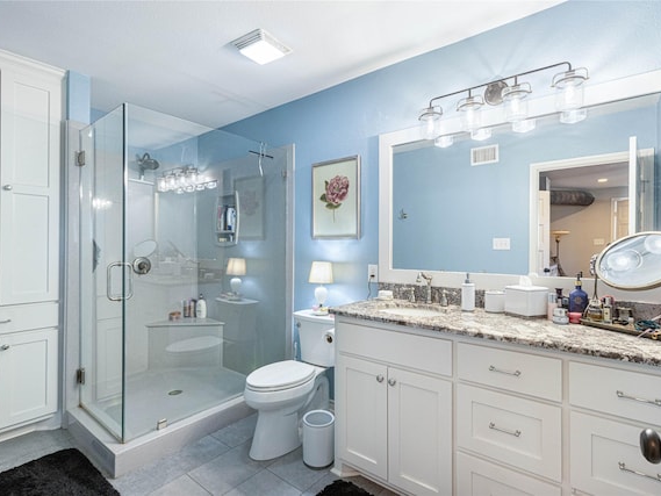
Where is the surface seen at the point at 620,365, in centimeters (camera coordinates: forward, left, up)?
(107, -93, -38)

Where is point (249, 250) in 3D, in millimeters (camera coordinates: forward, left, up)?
(2914, 688, -18)

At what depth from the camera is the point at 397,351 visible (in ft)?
5.17

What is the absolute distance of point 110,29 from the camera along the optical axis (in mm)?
1974

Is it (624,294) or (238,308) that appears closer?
(624,294)

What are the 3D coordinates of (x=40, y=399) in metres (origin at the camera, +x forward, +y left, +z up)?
(2.30, 1.91, -0.99)

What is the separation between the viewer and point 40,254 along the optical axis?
2.33 metres

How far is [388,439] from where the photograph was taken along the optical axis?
1.60 m

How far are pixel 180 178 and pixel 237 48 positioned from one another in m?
1.09

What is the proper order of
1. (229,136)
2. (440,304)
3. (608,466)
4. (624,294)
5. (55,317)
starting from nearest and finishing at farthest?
(608,466), (624,294), (440,304), (55,317), (229,136)

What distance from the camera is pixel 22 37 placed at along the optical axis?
6.71ft

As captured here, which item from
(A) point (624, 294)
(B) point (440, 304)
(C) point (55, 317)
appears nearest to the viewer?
(A) point (624, 294)

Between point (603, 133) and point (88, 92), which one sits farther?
point (88, 92)

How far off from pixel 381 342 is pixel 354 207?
1095mm

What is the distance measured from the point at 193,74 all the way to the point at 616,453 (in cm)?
305

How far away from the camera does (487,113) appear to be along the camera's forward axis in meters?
1.87

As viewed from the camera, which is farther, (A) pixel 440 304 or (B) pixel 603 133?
(A) pixel 440 304

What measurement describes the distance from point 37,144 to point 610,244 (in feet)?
11.1

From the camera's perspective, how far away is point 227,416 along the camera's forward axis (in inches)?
94.1

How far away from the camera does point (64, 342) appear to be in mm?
2397

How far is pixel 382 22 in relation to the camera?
6.17 feet

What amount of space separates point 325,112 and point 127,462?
8.39ft

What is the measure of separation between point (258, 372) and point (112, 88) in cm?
245
